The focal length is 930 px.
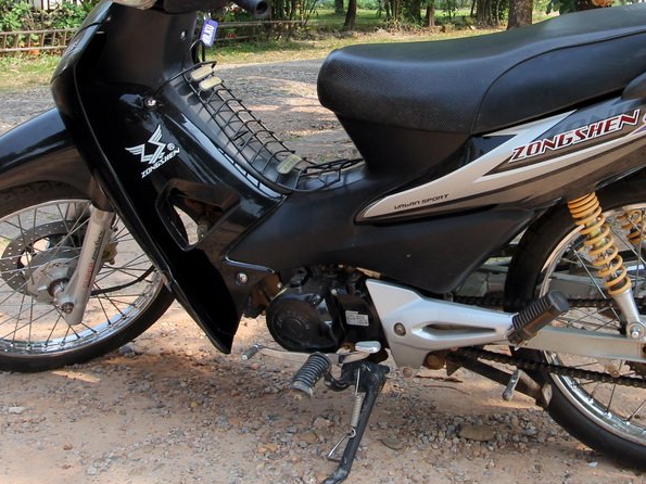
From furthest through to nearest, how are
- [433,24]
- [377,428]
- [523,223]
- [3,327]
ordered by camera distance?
[433,24] → [3,327] → [377,428] → [523,223]

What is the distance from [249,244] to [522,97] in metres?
0.86

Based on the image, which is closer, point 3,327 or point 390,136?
point 390,136

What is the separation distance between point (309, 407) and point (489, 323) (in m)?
0.72

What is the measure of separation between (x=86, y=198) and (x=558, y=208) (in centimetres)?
139

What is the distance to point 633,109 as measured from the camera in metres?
1.96

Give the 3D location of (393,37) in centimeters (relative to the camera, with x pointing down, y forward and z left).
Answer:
(-376, 1678, -130)

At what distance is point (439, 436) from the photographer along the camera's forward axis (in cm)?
254

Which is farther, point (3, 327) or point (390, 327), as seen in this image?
point (3, 327)

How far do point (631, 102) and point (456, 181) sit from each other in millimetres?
444

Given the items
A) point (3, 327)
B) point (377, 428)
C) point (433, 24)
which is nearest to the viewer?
point (377, 428)

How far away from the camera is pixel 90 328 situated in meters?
3.13

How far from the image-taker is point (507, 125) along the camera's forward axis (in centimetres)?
209

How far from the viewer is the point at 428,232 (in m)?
2.25

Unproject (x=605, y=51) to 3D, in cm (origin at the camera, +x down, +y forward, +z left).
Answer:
(-43, 202, -64)

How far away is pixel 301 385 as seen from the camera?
240 centimetres

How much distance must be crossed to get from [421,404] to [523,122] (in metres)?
1.00

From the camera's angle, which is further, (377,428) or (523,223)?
(377,428)

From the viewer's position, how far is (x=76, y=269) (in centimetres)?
289

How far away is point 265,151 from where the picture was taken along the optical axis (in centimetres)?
272

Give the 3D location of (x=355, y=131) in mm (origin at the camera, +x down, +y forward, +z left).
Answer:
(-277, 2312, -83)

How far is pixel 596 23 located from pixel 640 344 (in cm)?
77

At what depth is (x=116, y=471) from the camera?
8.09 ft
